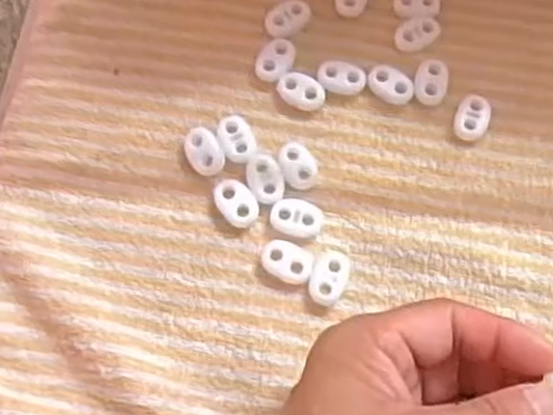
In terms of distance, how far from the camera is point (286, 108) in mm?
341

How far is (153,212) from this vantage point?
33.4 cm

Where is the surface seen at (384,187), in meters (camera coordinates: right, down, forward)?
(0.049, -0.009, 0.332)

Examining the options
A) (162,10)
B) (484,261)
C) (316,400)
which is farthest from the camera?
(162,10)

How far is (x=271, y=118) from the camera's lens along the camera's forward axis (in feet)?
1.117

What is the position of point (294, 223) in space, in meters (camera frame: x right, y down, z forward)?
(0.008, 0.007, 0.324)

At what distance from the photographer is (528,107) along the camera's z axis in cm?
33.8

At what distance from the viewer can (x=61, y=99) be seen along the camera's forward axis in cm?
34.7

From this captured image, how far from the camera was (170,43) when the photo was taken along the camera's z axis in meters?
0.355

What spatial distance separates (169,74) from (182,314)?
11.1cm

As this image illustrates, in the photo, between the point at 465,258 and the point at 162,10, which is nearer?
the point at 465,258

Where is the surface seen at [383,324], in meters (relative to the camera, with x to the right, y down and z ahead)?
(0.038, 0.041, 0.268)

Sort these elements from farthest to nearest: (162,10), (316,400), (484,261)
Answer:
1. (162,10)
2. (484,261)
3. (316,400)

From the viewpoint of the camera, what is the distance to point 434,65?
0.340m

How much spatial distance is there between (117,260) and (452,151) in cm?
15.4

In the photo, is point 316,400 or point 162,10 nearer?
point 316,400

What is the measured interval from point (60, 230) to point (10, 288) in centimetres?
3.0

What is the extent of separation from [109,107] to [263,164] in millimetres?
76

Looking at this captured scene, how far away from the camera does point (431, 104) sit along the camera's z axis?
33.8cm

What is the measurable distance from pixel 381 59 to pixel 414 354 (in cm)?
14.3

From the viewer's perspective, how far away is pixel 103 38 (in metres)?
0.356

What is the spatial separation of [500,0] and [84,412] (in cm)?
26.4
